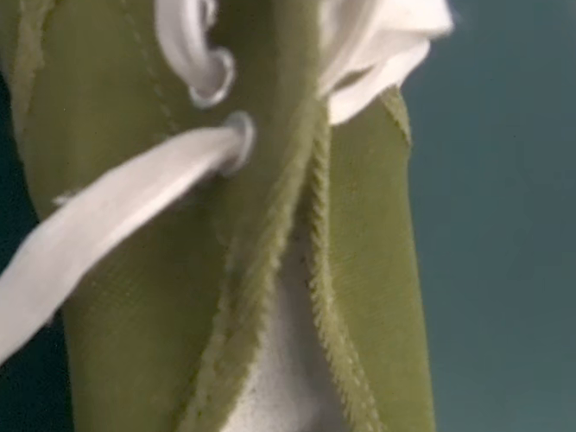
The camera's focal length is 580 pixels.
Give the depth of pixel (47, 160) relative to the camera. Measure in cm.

About 10.0 cm.

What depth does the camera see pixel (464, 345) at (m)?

About 0.231 m.

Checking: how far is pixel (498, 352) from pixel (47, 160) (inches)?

About 7.7 in.

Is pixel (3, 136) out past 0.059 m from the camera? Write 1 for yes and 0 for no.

1

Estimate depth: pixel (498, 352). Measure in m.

About 0.244 m.

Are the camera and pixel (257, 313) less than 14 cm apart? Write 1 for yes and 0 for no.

1

